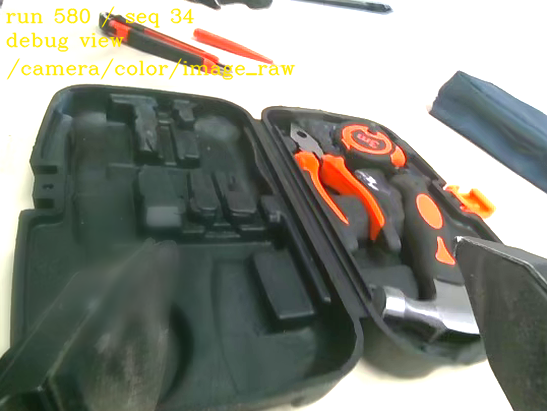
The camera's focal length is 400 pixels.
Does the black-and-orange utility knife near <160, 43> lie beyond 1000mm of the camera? no
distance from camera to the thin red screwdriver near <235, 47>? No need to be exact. The estimated depth of the thin red screwdriver near <235, 47> from the camera is 513mm.
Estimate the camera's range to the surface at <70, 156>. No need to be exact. From the viewpoint of this photo, the surface at <70, 156> is 250mm away.
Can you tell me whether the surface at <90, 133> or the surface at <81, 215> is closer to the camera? Weighing the surface at <90, 133> against the surface at <81, 215> for camera distance, the nearer is the surface at <81, 215>.
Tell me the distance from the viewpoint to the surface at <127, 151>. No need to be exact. The distance between the lens and the surface at <127, 151> is 279mm.
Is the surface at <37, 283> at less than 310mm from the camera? yes
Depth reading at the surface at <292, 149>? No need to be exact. The distance from the camera to the surface at <292, 149> is 317mm.
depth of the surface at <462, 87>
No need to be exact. Judging by eye, the surface at <462, 87> is 529mm from the camera.
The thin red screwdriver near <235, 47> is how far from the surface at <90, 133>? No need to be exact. distance from the surface at <90, 133> to the thin red screwdriver near <235, 47> is roughly 286mm
